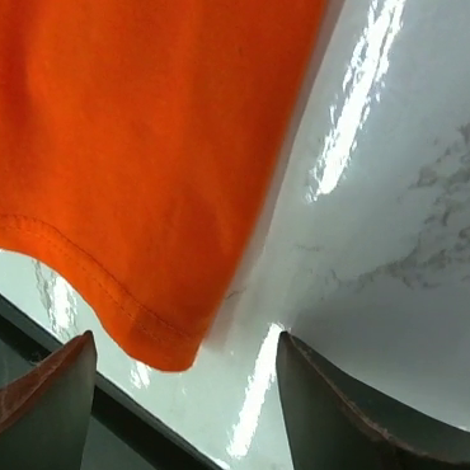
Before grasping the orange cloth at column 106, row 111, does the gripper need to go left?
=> yes
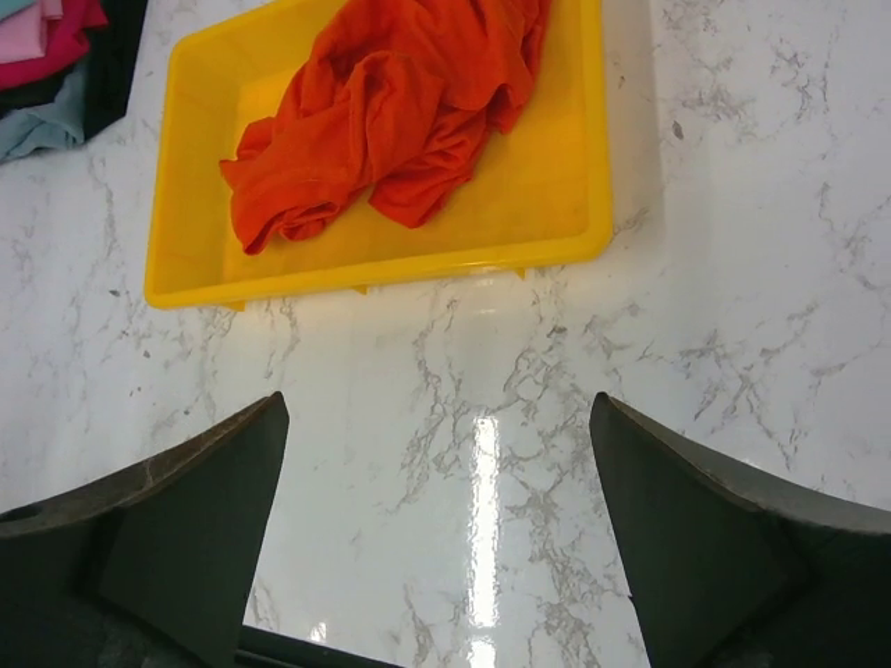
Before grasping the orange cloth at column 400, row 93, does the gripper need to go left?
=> yes
